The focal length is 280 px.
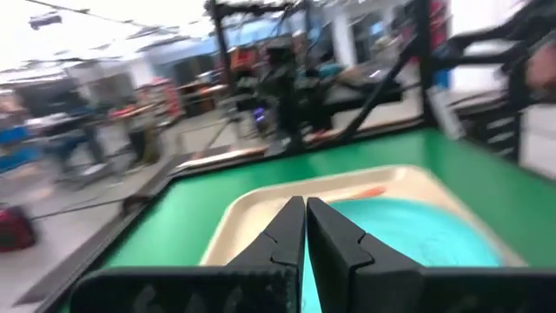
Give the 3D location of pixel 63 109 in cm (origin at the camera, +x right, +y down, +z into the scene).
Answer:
(-363.1, -84.4, 465.6)

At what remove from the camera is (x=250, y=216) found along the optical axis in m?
0.561

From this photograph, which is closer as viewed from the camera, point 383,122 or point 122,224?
point 122,224

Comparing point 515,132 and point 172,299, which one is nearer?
point 172,299

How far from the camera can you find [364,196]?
528 millimetres

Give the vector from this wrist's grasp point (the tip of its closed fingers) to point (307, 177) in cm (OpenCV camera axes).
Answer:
(5.5, 2.6, 58.0)

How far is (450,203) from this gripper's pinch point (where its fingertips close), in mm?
398

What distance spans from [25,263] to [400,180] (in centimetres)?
368.3

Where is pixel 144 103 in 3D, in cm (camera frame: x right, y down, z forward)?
(-259.5, -106.1, 533.8)

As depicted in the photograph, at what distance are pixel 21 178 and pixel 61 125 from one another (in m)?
1.061

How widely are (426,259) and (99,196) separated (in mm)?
4605

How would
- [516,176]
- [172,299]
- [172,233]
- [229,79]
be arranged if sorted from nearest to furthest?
[172,299] → [516,176] → [172,233] → [229,79]

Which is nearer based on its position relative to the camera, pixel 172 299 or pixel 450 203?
pixel 172 299

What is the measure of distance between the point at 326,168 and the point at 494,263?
468 millimetres

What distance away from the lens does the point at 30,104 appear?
4424mm

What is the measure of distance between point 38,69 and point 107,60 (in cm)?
101.8

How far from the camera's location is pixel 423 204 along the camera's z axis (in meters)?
0.377

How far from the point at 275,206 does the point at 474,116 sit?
2.386 ft

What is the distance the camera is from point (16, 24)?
4.450 meters

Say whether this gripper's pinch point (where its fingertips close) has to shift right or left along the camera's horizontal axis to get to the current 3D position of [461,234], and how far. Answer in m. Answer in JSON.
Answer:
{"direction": "right", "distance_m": 0.193}

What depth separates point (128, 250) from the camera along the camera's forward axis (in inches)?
22.31

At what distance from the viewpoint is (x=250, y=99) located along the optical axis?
142.2cm

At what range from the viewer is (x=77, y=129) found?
4.802 m

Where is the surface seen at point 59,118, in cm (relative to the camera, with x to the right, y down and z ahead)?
(-369.2, -68.2, 464.0)

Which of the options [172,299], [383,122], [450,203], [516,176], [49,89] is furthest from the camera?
[49,89]

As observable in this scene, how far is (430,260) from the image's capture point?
0.318 m

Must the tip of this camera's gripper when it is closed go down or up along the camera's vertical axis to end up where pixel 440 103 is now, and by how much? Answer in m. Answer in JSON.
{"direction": "up", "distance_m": 0.173}
